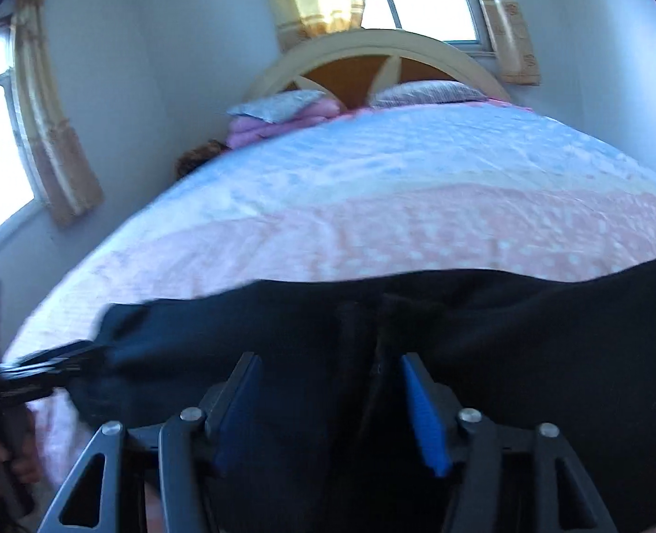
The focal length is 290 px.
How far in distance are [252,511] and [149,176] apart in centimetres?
206.8

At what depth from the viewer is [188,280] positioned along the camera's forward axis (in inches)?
12.90

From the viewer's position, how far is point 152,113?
1587 mm

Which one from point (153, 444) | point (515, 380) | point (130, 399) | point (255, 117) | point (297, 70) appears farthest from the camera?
point (297, 70)

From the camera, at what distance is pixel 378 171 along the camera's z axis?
450mm

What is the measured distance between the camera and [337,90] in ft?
4.87

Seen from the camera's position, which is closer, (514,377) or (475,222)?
(514,377)

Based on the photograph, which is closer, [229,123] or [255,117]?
[255,117]

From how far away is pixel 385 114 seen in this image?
1037 mm

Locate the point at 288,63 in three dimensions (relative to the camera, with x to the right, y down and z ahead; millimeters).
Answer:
(-234, -1250, 1433)

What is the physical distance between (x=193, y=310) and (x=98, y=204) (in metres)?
1.57

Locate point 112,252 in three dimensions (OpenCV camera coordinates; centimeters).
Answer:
(-53.1, -4.3, 56.5)

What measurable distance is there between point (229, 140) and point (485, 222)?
4.633 ft

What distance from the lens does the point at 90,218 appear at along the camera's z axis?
1227mm

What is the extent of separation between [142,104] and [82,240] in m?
1.06

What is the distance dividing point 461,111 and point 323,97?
0.72m

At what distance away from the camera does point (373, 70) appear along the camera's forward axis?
1372mm

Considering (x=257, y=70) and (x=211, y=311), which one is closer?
(x=211, y=311)

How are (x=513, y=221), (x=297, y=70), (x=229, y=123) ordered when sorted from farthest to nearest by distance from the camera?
(x=229, y=123), (x=297, y=70), (x=513, y=221)

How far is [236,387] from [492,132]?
74.2 centimetres

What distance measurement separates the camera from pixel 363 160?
1.732 ft

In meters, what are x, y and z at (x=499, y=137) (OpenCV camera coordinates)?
(0.383, -0.295, 0.516)

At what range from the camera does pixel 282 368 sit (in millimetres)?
133
